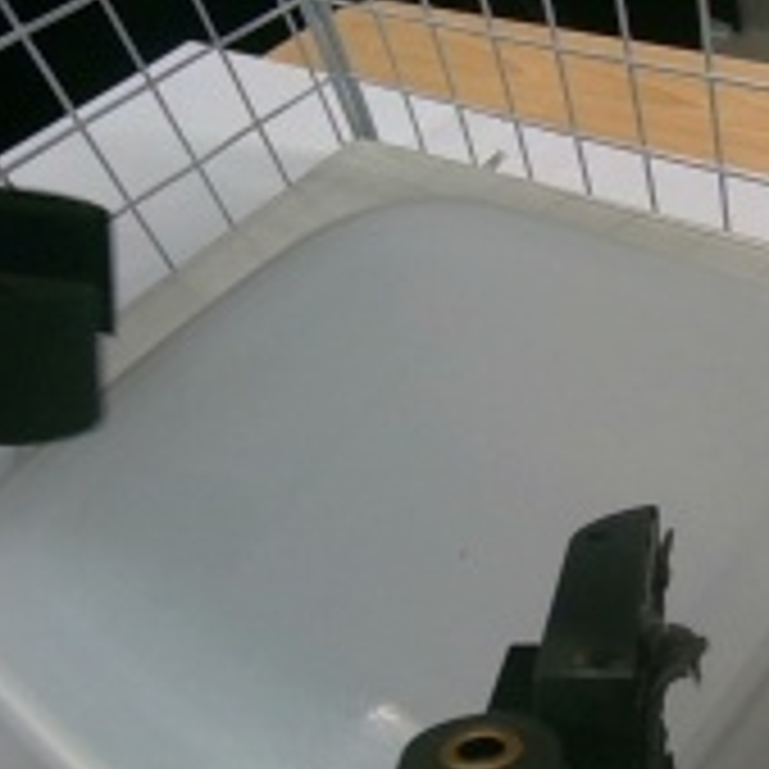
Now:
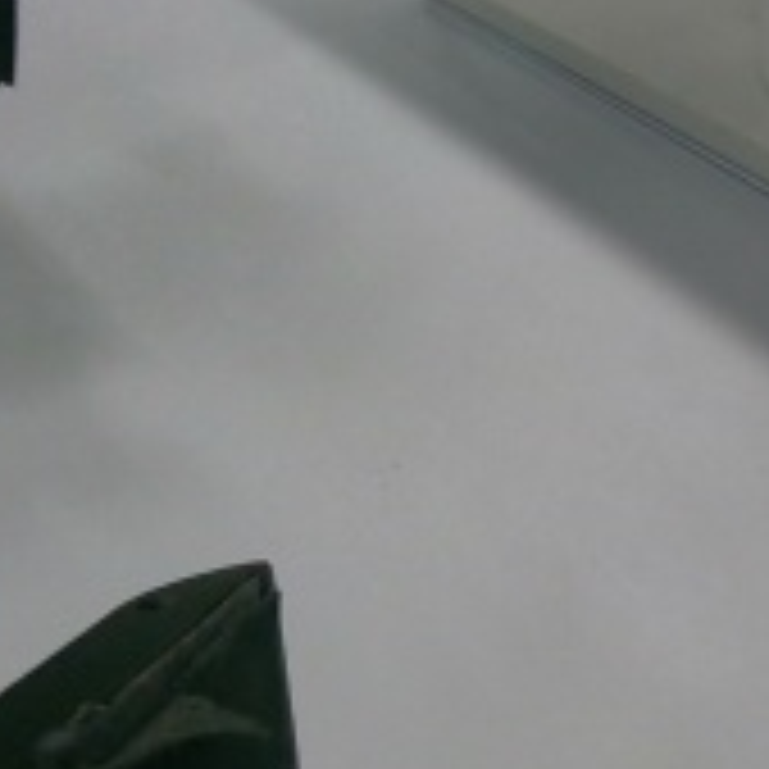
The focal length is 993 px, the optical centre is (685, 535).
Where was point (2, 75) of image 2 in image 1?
out of view
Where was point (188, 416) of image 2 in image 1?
out of view
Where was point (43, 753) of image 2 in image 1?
on the gripper
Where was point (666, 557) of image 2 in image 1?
out of view
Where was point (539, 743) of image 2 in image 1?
out of view
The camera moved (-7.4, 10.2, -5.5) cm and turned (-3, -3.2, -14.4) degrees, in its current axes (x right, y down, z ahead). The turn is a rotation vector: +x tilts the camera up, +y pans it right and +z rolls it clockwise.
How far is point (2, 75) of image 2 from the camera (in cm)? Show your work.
Same point in image 1: out of view, so can't triangulate
Depth by eye ≈ 22.7 cm
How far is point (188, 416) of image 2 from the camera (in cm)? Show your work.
Same point in image 1: out of view, so can't triangulate
Depth by eye ≈ 23.1 cm
